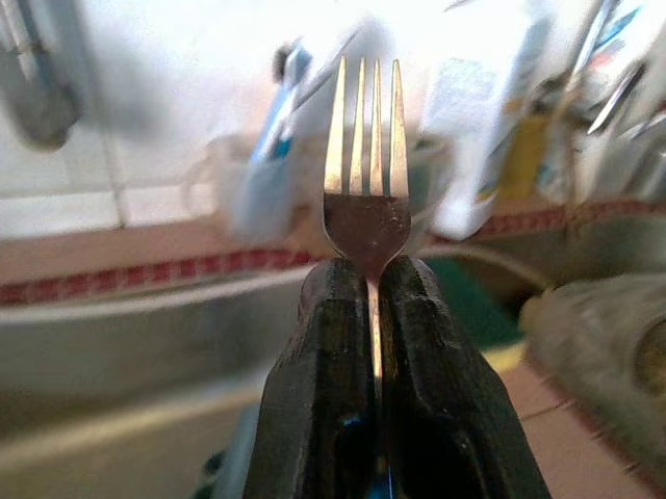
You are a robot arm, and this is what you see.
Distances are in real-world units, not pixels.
What distance is there between point (67, 250) and point (40, 256)?
=> 1.9 cm.
Tell me the distance from the viewpoint to point (546, 180).
=> 49.7 cm.
Point (179, 168) from point (182, 209), distance?
=> 3.7 cm.
Is point (40, 256) more distant from the camera than 20 cm?
=> Yes.
